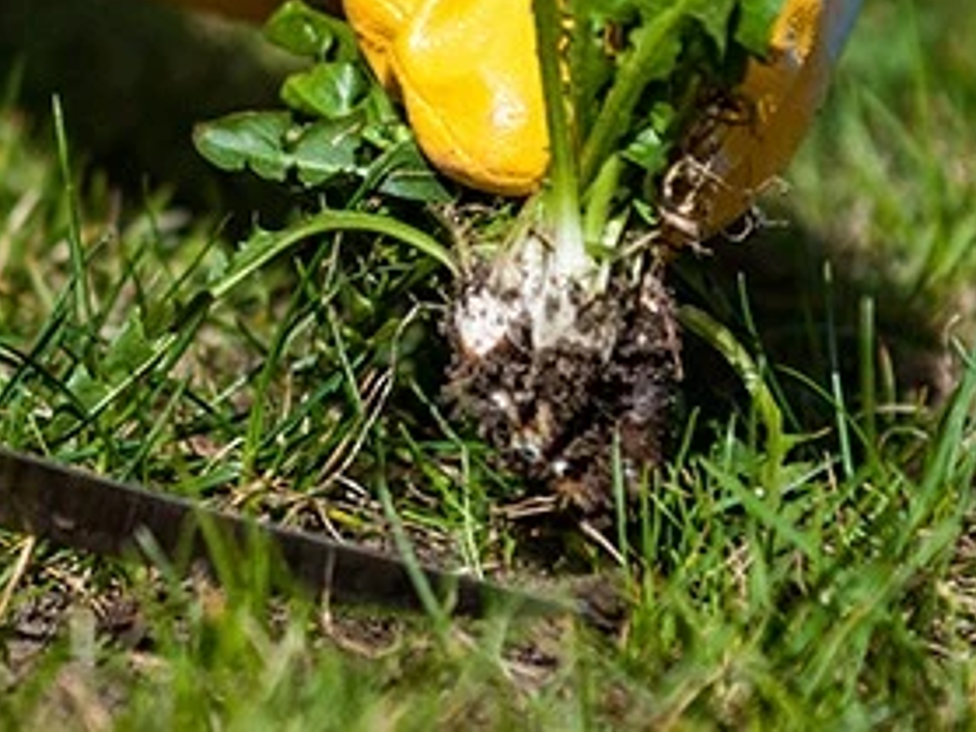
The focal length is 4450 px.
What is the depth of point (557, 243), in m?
0.622
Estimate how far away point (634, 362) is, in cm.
62.3
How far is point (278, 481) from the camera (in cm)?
65.6
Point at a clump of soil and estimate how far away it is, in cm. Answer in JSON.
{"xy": [564, 373], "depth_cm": 62.1}
